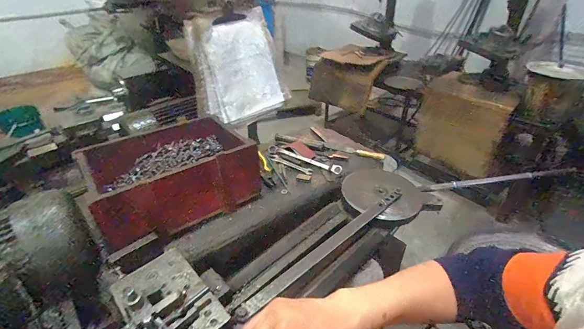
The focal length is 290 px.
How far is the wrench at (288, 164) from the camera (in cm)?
89.8
